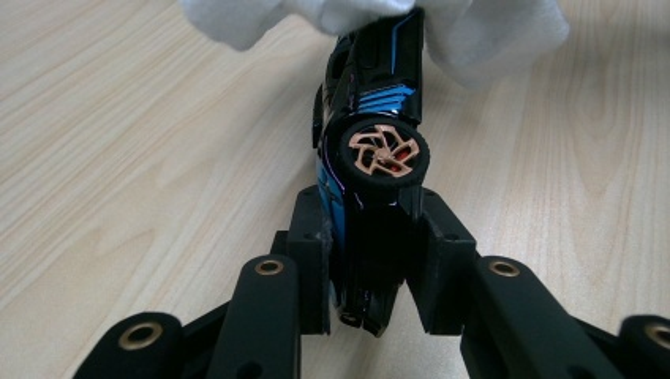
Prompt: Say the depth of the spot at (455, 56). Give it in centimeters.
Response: 14.4cm

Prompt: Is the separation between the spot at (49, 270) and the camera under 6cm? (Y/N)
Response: N

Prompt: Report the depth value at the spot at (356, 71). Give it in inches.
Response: 3.2in

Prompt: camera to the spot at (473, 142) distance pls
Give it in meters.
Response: 0.169m

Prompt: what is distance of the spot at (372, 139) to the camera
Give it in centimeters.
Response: 6.9cm

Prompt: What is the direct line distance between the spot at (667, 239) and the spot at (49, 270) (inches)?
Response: 9.8in

